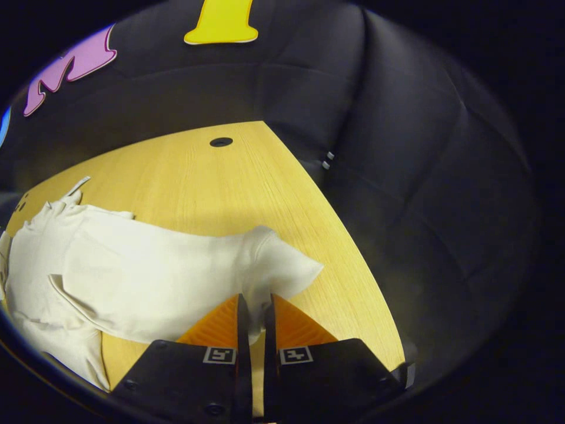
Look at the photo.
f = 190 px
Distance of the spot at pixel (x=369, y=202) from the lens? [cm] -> Depth: 56.7 cm.
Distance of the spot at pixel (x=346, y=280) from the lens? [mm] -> 191 mm or so.
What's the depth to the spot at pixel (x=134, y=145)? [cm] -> It's roughly 41.5 cm from the lens.
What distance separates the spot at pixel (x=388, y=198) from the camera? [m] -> 0.505 m.
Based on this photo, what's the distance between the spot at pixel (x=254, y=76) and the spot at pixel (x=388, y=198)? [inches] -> It comes to 21.5 in.
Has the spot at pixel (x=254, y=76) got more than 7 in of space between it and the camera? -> yes
